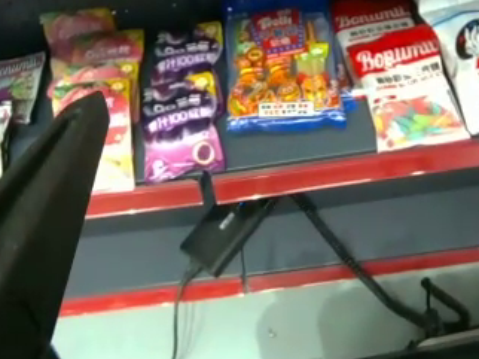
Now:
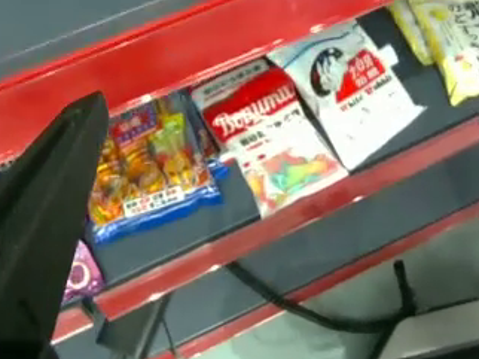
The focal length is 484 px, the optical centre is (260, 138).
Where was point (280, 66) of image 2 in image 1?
[429, 23]
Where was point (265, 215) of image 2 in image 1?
[381, 150]
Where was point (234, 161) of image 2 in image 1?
[364, 97]
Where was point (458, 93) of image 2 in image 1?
out of view
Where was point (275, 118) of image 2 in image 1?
[414, 67]
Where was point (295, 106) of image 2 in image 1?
[436, 60]
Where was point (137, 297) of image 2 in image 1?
[246, 190]
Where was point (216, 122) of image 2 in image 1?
[358, 58]
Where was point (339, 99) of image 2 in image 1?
out of view
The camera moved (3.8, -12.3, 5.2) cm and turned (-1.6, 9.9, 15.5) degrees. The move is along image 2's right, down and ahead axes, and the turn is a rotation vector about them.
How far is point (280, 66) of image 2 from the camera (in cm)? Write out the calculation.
Same point in image 1: (429, 23)
Lens distortion: small
Corrected for the turn = (429, 23) rotated by (1.6, -9.9, -15.5) degrees = (305, -15)
Shift in y = -15 - 66 = -81 px
Pixels from centre = -15 - 138 = -153 px
Depth = (focal length * move down - pixels from centre * move ahead) / shift = (484 * (-12.3) - (-153) * 5.2) / (-81) = (-5953.2 - (-795.6)) / (-81) = -5157.6 / (-81) = 63.7 cm
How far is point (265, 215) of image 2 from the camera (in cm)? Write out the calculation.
Same point in image 1: (381, 150)
Lens distortion: small
Corrected for the turn = (381, 150) rotated by (1.6, -9.9, -15.5) degrees = (293, 116)
Shift in y = 116 - 215 = -99 px
Pixels from centre = 116 - 138 = -22 px
Depth = (focal length * move down - pixels from centre * move ahead) / shift = (484 * (-12.3) - (-22) * 5.2) / (-99) = (-5953.2 - (-114.4)) / (-99) = -5838.8 / (-99) = 59.0 cm
